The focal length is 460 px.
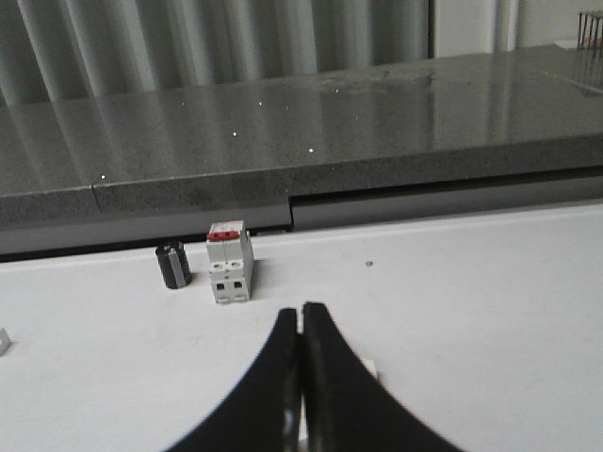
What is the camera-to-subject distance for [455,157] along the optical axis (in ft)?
1.74

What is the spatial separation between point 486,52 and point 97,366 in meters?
1.02

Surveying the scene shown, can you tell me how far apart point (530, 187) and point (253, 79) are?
0.70m

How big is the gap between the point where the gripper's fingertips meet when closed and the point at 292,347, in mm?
27

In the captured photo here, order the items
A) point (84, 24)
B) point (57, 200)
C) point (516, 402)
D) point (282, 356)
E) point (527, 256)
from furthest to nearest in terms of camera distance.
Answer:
1. point (84, 24)
2. point (57, 200)
3. point (527, 256)
4. point (516, 402)
5. point (282, 356)

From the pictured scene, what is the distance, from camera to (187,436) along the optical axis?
65 mm

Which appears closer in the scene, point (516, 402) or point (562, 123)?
point (516, 402)

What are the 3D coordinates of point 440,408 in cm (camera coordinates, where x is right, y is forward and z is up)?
(10.3, 34.0, -14.0)

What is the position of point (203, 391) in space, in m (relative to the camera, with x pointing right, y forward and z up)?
(-0.077, 0.379, -0.143)

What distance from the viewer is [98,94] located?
1099 millimetres

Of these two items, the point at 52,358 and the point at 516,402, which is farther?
the point at 52,358

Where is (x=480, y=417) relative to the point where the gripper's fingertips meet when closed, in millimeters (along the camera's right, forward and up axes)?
(125, 213, -111)

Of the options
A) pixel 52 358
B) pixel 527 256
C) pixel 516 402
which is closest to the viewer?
pixel 516 402

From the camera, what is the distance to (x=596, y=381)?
34.5 centimetres

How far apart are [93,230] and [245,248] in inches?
9.22

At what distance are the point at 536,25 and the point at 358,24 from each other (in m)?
0.40

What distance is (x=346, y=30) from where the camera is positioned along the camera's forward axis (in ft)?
3.51

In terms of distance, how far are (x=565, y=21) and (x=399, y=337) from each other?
0.98 metres

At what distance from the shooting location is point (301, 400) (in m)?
0.09

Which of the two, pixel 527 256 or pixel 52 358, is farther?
pixel 527 256

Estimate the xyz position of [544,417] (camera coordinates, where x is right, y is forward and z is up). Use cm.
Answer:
(17.0, 32.4, -14.0)

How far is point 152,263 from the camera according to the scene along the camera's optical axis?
563 mm

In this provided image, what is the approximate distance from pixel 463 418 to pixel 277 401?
0.30m

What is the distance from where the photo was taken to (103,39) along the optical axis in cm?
106.1

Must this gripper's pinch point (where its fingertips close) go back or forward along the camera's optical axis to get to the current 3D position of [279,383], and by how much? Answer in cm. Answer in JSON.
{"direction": "back", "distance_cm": 3.8}

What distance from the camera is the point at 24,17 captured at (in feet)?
3.36

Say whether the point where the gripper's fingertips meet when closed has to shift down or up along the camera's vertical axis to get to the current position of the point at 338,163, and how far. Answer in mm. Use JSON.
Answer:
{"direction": "up", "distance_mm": 92}
